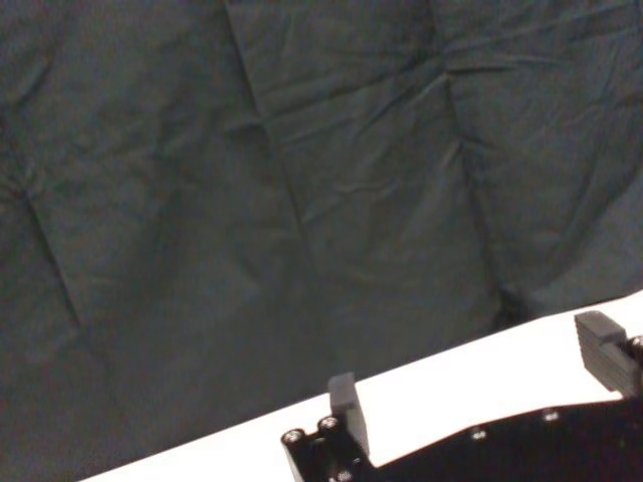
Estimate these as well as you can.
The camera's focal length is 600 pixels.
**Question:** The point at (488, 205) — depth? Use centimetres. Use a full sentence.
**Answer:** The range from the camera to the point at (488, 205) is 57.6 centimeters.

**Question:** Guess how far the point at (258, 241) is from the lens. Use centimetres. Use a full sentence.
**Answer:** The camera is separated from the point at (258, 241) by 52.5 centimeters.

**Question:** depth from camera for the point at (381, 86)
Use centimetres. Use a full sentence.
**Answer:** Relative to the camera, the point at (381, 86) sits at a depth of 52.0 centimeters.

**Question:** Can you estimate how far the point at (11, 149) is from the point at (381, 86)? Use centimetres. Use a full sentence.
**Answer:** From the point at (381, 86) to the point at (11, 149) it is 30.0 centimeters.

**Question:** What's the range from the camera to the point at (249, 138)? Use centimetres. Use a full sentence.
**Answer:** The distance between the lens and the point at (249, 138) is 50.0 centimeters.

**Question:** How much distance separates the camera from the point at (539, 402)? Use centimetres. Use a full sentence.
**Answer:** The distance between the lens and the point at (539, 402) is 45.5 centimeters.

